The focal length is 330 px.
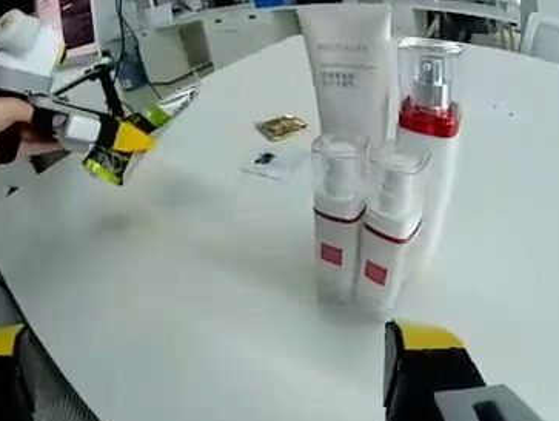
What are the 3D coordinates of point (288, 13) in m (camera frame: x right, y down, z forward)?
(0.152, -1.633, 2.383)

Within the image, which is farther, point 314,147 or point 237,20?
point 237,20

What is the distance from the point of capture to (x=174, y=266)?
281 millimetres

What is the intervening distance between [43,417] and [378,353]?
0.796 feet

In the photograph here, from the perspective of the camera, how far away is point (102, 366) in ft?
0.66

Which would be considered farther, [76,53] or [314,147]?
[76,53]

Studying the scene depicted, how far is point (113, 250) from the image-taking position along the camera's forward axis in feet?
0.99

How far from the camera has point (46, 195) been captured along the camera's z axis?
41.6 centimetres

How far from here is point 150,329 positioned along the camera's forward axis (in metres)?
0.23

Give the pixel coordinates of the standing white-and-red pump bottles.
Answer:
[367,224]

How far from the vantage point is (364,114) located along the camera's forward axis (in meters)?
0.20

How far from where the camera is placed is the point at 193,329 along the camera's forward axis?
8.95 inches

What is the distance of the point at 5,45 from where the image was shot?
6.89 inches

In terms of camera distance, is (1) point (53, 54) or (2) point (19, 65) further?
(1) point (53, 54)

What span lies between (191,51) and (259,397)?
157.69 inches

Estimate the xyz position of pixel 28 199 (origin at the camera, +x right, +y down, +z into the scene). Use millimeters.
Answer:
(-401, -11, 413)

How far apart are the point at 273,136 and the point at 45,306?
0.36 m

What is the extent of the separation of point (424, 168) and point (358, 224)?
0.05 metres
